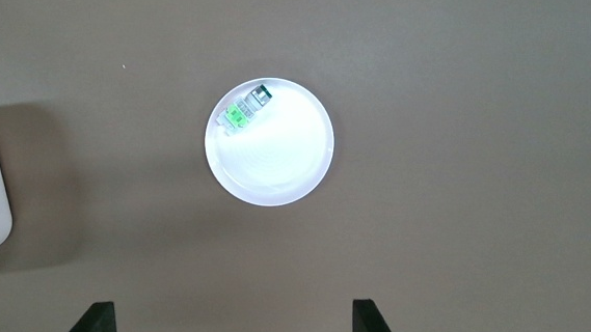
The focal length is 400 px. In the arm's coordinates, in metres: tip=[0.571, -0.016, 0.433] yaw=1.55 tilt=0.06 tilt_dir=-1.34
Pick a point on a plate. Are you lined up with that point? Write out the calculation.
Plate: at (275, 161)
Where the gripper would land: (269, 163)
Gap right in the image ~ 0.010 m
Gap up in the image ~ 0.003 m
Image right, in the arm's axes = (cos(yaw), sin(yaw)) = (cos(1.55), sin(1.55)) = (0.021, 1.000)
Image up, in the arm's axes = (-sin(yaw), cos(yaw)) = (-1.000, 0.021)
Move = gap right * image right + gap up * image up = 0.010 * (0.021, 1.000) + 0.003 * (-1.000, 0.021) = (-0.003, 0.010) m
Goal = tip + move = (0.571, -0.016) + (-0.003, 0.010) = (0.568, -0.006) m
Length of the move = sqrt((-0.003)**2 + 0.010**2) = 0.010 m
Lined up (within 0.02 m)? 0.010 < 0.02, so yes
